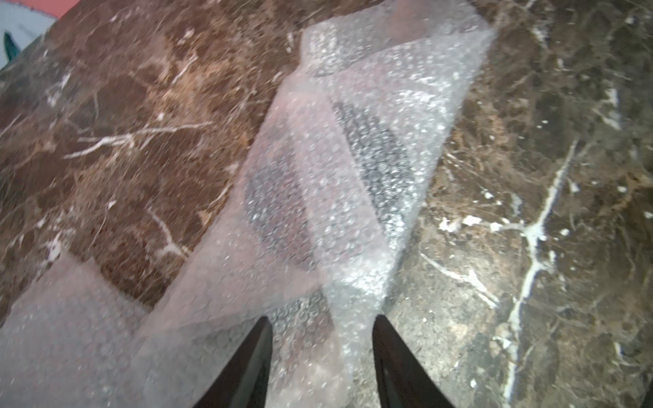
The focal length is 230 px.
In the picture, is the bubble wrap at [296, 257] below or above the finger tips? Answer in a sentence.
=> In the picture, the bubble wrap at [296, 257] is above the finger tips.
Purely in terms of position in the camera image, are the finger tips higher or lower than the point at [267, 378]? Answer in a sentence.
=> In the camera image, the finger tips appear higher than the point at [267, 378].
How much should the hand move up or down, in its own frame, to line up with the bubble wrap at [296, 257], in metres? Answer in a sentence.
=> For the arm to point straight at the bubble wrap at [296, 257], its up/down shift in the tool frame is 0.053 metres down.
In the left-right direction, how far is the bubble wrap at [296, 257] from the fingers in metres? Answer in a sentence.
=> The side offset from the fingertips to the bubble wrap at [296, 257] works out to 0.023 metres left.
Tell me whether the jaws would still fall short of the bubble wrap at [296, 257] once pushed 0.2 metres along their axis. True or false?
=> false
